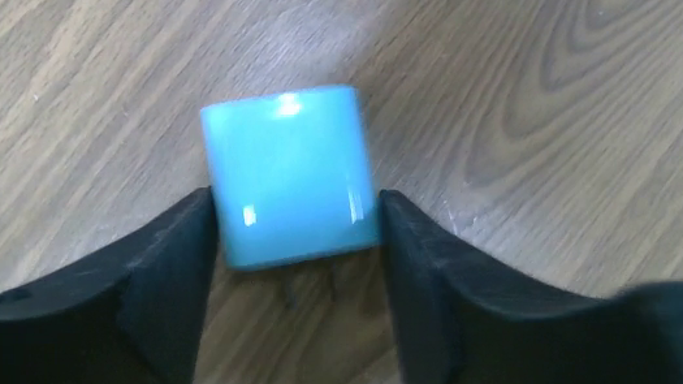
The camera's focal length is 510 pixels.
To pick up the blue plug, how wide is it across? roughly 4.2 centimeters
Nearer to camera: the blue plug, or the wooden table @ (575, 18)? The blue plug is in front.
